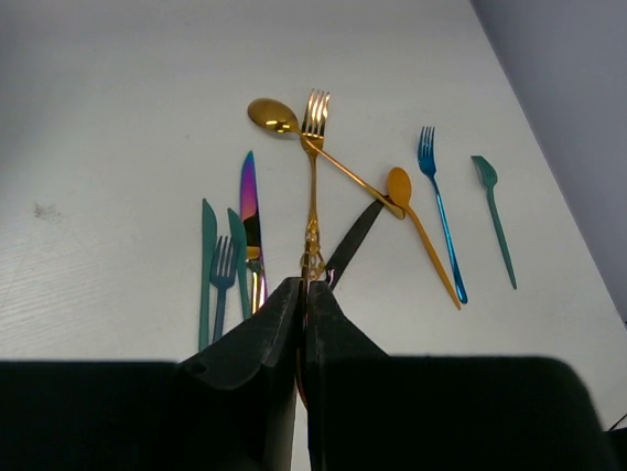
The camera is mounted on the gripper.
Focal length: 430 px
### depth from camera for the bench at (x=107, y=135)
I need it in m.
0.391

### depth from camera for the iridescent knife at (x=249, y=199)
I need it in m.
0.423

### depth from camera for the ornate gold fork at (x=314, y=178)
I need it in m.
0.456

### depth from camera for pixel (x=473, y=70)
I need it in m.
0.601

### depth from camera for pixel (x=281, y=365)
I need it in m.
0.076

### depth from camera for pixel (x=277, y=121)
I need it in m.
0.453

